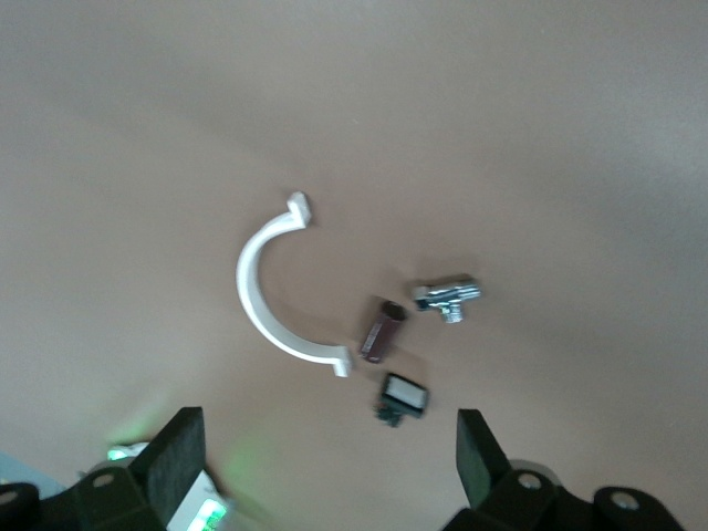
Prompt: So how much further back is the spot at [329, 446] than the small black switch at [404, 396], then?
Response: 92 millimeters

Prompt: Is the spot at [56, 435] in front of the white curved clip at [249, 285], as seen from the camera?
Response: no

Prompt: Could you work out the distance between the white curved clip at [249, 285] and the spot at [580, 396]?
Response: 358 millimeters

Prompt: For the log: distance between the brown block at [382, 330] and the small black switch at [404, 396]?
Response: 84 millimeters

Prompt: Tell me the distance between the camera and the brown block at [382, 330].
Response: 425 millimeters

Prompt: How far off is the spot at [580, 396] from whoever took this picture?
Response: 433 millimeters

